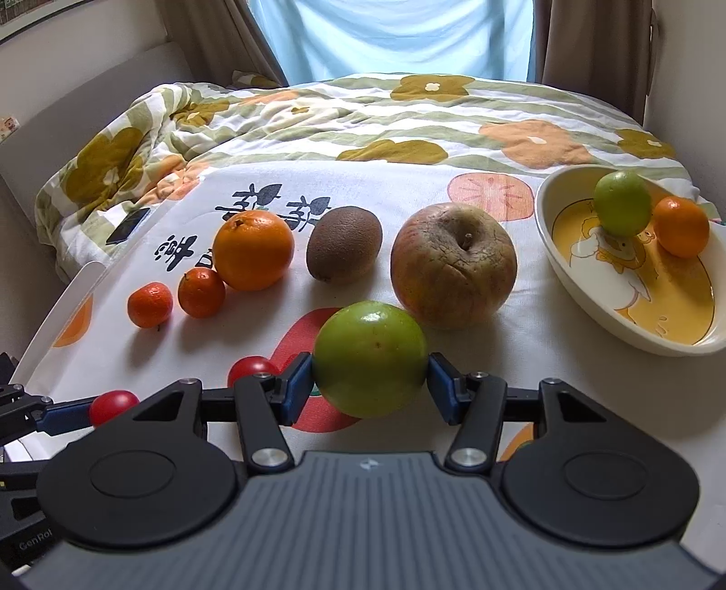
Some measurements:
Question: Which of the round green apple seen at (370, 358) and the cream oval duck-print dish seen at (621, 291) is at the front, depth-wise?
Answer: the round green apple

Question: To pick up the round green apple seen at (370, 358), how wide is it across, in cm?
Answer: approx. 4.4 cm

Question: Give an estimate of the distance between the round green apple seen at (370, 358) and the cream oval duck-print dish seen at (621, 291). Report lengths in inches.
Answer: approx. 7.5 in

